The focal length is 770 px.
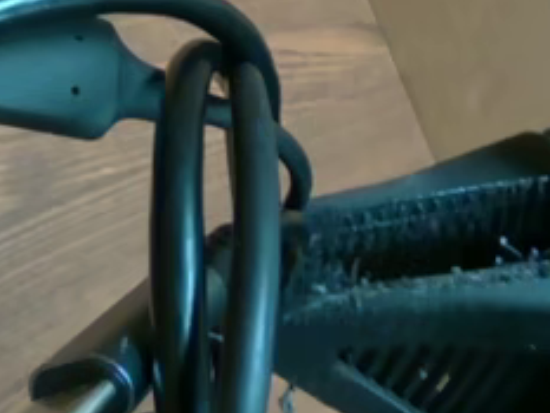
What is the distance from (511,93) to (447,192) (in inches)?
26.98

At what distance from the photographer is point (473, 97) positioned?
0.833m

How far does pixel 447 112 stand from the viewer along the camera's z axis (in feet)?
2.792

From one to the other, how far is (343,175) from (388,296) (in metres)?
0.585

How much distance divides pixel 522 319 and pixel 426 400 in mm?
27

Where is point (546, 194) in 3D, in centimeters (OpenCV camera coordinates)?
(5.9, -0.3, 17.3)

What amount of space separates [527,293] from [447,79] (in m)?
0.730

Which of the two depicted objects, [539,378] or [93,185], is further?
[93,185]

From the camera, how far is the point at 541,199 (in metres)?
0.174

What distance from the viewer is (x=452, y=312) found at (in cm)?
13.9

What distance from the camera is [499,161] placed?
0.179m

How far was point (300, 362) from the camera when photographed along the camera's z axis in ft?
0.465

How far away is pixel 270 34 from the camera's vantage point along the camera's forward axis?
69.3cm

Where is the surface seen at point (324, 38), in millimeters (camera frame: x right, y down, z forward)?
(47, -167, 766)

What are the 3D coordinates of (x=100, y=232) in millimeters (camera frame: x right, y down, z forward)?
(-112, 16, 482)

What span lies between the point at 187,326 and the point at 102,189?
0.433 metres

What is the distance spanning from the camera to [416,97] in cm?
86.5

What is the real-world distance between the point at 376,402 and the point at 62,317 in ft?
1.075

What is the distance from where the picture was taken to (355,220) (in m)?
0.159
